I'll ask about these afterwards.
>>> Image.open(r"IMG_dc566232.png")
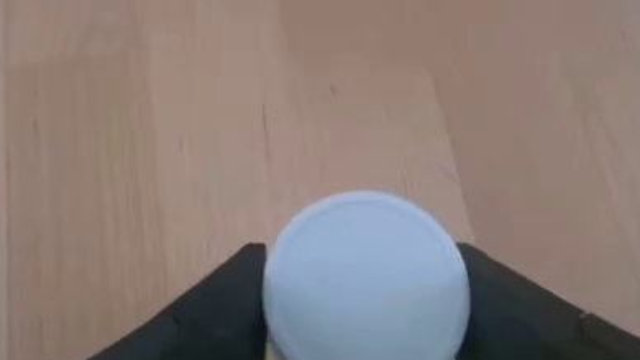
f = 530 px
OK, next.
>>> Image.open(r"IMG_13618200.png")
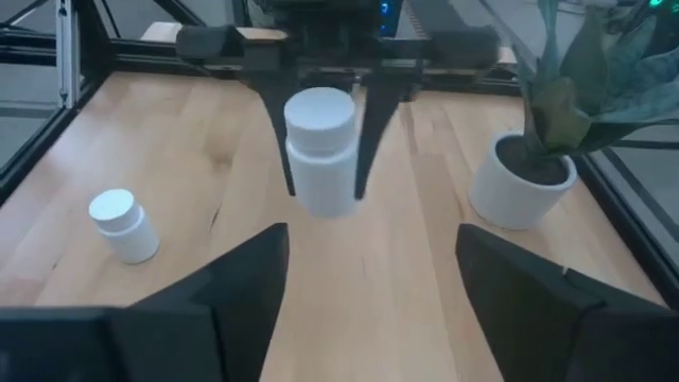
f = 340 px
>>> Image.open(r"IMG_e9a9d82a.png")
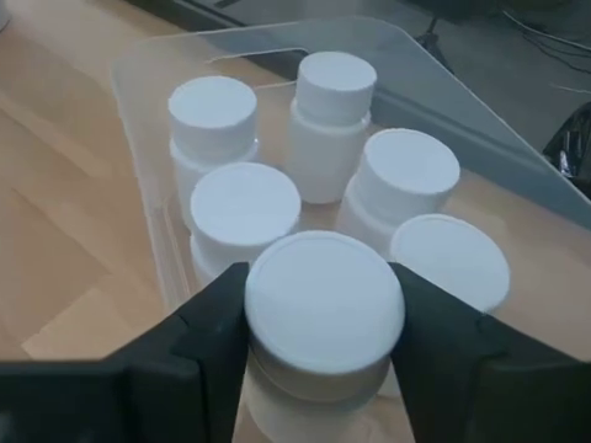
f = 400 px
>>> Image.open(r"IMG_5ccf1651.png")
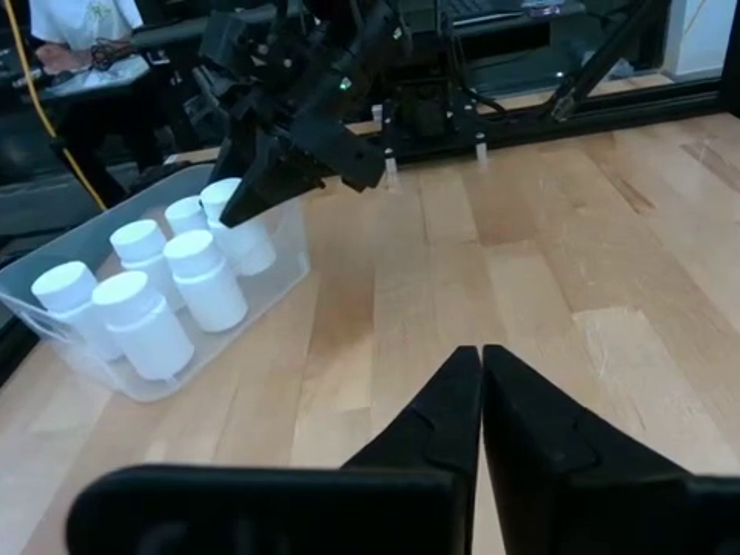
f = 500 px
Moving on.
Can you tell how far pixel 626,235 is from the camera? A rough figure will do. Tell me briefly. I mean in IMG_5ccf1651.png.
The camera's distance to pixel 626,235 comes out to 0.39 m.
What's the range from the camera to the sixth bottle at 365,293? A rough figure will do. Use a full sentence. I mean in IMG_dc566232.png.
The sixth bottle at 365,293 has a depth from the camera of 0.09 m.
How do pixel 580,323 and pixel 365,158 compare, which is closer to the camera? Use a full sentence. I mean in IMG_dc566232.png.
The nearer to the camera, of pixel 580,323 and pixel 365,158, is pixel 580,323.
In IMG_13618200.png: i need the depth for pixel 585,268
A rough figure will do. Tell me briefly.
The camera sees pixel 585,268 at a depth of 0.38 m.
